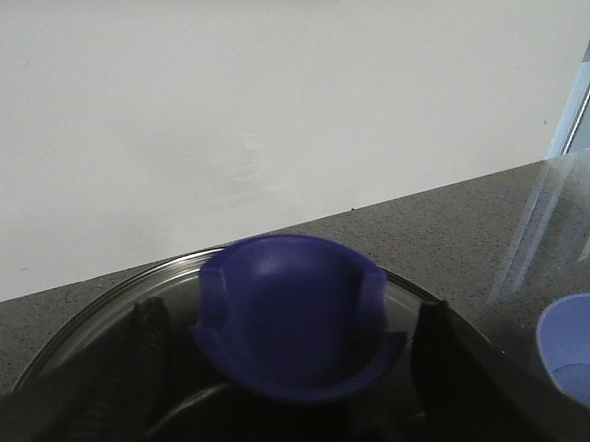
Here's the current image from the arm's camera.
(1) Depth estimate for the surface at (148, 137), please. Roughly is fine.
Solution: about 36 cm
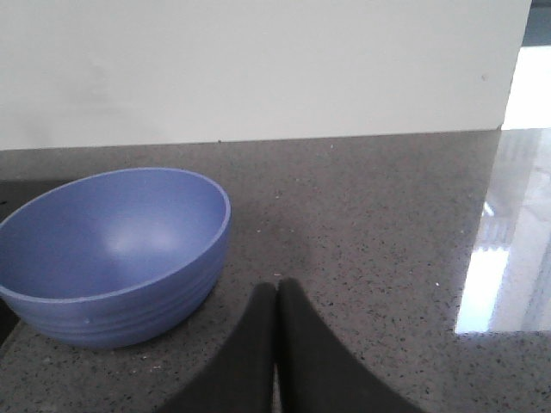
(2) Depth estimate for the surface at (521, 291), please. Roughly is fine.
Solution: about 31 cm
